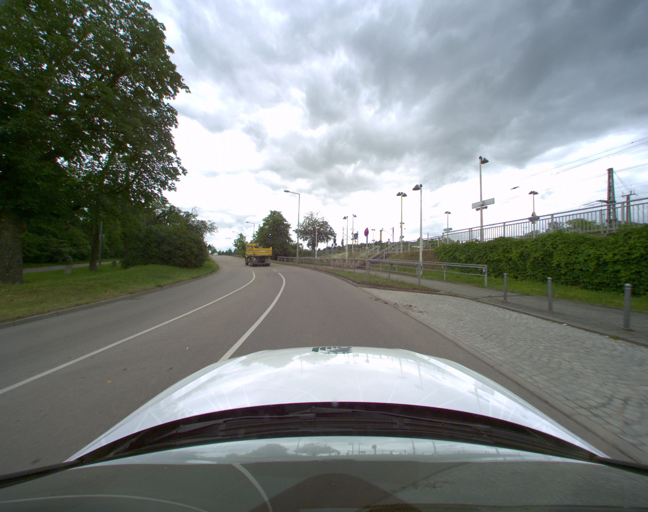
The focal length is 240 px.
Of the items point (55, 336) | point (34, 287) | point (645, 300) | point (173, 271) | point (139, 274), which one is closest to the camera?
point (55, 336)

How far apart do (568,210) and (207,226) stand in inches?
2322

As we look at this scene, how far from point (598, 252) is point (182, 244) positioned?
84.0 ft

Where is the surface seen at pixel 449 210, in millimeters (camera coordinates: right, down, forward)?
(20551, -7299, 41100)

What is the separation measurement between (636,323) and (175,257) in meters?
24.2

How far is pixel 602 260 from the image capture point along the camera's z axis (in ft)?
32.6

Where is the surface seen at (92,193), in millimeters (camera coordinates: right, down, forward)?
(-12617, -3227, 12984)

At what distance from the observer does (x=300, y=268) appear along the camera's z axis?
93.7 feet

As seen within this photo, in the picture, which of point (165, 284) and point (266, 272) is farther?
point (266, 272)

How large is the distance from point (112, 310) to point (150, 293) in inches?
143

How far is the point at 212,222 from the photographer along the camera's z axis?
5403 centimetres

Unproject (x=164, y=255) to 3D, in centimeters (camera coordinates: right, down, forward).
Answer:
(-1295, 5, 1912)

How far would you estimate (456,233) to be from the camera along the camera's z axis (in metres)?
17.6

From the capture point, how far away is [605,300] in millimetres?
8227

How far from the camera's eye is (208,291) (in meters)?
11.5

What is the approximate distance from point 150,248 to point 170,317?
15.6m

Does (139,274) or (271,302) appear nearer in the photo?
(271,302)

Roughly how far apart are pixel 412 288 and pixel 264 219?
51.2 metres

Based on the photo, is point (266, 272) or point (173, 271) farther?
point (266, 272)

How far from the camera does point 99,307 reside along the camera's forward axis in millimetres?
8437

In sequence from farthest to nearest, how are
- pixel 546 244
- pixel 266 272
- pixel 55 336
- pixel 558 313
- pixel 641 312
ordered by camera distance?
pixel 266 272
pixel 546 244
pixel 641 312
pixel 558 313
pixel 55 336

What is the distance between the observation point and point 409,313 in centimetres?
632

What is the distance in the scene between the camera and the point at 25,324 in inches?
249
